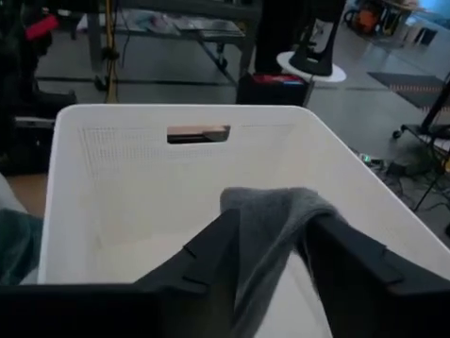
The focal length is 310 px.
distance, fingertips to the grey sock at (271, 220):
2 mm
